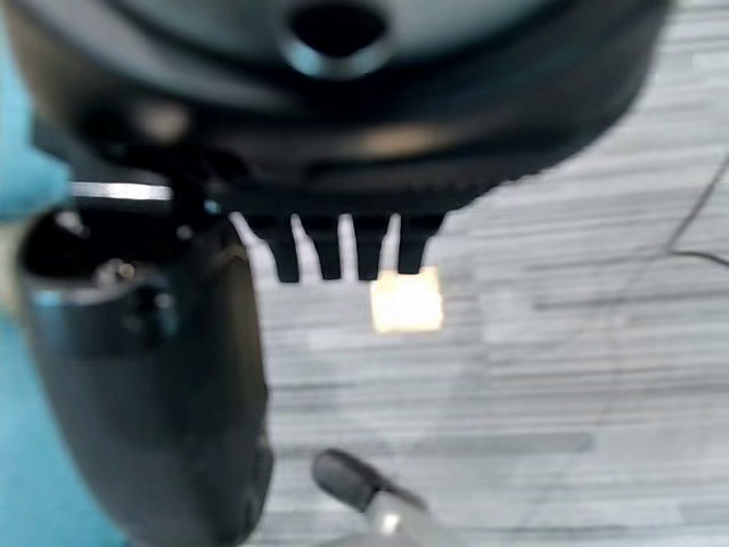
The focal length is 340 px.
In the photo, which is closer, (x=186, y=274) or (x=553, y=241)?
(x=186, y=274)

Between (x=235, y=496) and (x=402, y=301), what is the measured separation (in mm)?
538

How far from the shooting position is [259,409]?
0.097 m

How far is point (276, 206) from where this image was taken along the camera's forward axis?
7.2 cm

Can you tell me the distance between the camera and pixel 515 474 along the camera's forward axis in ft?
1.763

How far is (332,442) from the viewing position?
23.21 inches

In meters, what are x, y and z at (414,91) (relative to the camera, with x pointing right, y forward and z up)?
(0.006, 0.045, 0.025)

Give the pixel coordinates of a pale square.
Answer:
(406, 303)

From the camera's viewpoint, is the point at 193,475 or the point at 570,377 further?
the point at 570,377

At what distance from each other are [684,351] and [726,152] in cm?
36.5

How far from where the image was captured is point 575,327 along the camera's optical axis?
571 mm

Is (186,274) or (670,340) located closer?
(186,274)

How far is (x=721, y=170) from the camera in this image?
58.5 cm

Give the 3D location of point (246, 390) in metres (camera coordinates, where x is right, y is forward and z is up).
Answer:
(-0.031, 0.089, -0.028)

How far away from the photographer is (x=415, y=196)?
0.067m

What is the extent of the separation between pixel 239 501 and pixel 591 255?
66.0 centimetres

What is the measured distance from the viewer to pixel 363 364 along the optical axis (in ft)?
2.008

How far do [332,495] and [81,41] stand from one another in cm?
65.0
